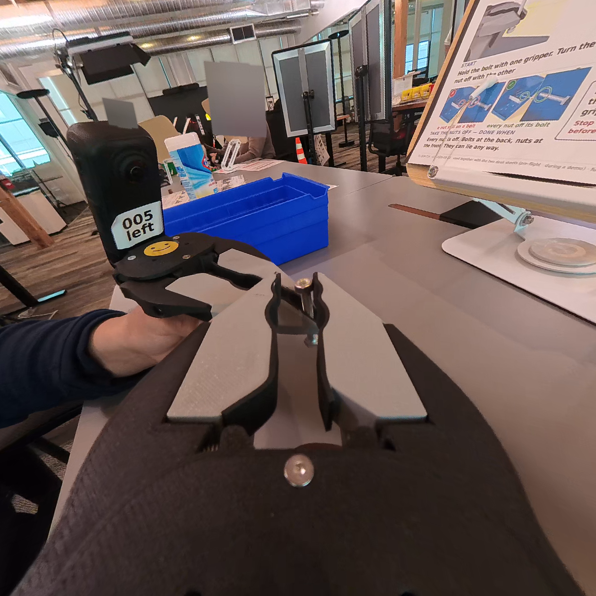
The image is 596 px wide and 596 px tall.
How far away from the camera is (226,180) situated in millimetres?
1197

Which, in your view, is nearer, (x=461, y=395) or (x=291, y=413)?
(x=461, y=395)

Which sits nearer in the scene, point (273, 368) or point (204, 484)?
point (204, 484)

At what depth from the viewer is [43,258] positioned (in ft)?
11.59

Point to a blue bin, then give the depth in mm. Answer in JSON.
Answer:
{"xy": [258, 225], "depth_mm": 373}

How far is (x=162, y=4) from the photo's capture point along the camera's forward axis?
157.86 inches

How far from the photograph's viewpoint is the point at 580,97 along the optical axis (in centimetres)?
19.5

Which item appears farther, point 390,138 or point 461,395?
point 390,138

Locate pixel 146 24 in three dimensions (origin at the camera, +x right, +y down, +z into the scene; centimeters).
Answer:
(-257.9, -463.4, 424.4)

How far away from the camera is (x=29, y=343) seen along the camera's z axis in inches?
10.30

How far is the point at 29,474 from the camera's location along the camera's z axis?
38.3 cm

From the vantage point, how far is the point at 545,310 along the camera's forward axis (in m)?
0.25

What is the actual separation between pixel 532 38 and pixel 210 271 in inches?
13.81

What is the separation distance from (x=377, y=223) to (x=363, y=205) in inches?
4.48

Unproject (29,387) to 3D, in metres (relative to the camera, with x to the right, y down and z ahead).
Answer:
(-0.275, 0.092, 0.257)

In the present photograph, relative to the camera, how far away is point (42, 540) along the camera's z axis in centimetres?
25.8

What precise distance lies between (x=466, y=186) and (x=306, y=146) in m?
3.69

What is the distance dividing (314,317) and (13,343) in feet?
1.11
